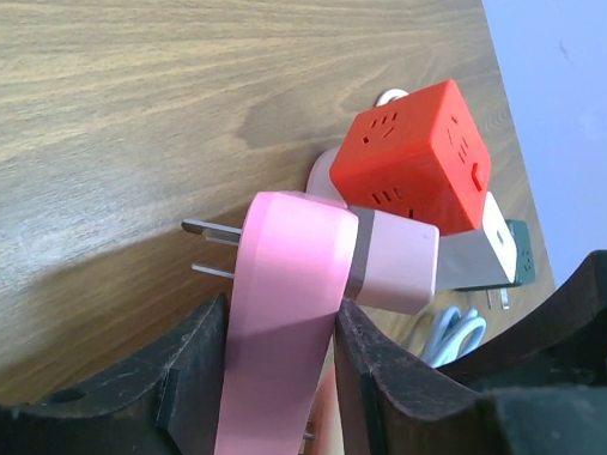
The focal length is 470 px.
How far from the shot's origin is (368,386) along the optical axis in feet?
0.259

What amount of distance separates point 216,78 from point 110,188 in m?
0.088

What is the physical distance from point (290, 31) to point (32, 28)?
0.161 metres

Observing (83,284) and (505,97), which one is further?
(505,97)

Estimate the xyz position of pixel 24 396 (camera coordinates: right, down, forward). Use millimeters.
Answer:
(-90, 55, 146)

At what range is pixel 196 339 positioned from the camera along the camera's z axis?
0.105m

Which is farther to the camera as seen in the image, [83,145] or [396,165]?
[396,165]

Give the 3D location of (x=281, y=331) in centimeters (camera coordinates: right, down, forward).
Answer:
(-0.6, 2.9, 13.2)

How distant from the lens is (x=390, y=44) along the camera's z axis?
406 millimetres

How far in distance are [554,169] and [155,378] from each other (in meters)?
0.736

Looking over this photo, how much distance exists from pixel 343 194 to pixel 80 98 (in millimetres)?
132

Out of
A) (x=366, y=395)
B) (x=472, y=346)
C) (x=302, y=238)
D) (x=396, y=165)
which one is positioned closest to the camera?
(x=366, y=395)

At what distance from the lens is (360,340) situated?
0.102 m

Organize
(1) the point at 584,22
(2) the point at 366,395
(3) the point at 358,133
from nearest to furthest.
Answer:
(2) the point at 366,395, (3) the point at 358,133, (1) the point at 584,22

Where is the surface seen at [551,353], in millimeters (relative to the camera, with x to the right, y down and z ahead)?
(83, 42, 154)

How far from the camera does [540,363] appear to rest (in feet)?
0.525

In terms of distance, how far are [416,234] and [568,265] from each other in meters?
0.638

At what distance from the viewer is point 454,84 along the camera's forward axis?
0.805 ft

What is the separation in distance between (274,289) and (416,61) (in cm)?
37.4

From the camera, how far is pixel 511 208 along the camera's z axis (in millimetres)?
597

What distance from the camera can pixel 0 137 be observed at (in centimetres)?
15.7

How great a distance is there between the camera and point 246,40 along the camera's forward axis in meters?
0.263

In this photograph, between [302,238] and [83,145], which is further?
[83,145]
